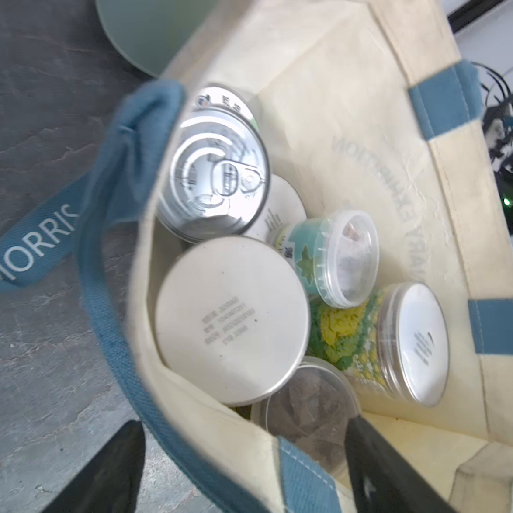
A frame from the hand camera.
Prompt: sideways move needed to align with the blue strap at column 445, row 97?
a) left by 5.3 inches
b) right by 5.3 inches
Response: b)

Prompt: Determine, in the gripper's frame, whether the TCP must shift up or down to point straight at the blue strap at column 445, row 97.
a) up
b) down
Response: a)

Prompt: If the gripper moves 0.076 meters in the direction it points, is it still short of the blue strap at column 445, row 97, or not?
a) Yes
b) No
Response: a)

